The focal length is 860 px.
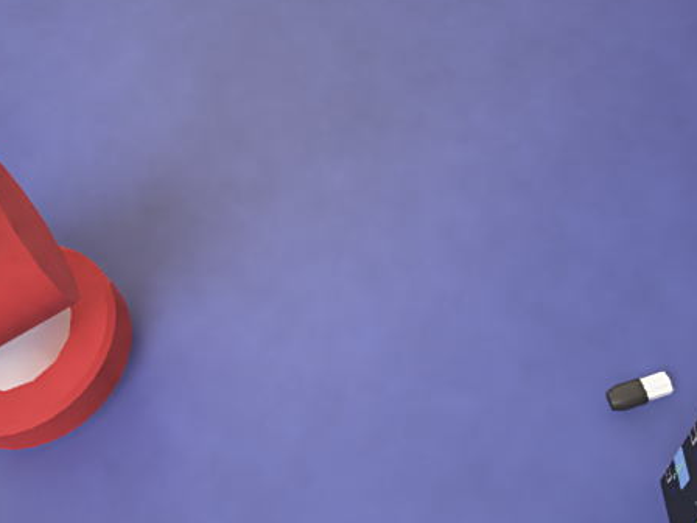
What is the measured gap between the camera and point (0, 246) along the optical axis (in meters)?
0.437

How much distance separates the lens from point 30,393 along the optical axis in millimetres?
525

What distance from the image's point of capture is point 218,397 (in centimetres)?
54.3

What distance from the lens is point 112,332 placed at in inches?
21.25

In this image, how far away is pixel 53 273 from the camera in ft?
1.547

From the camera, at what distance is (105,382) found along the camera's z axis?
21.27 inches

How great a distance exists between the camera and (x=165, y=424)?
540mm
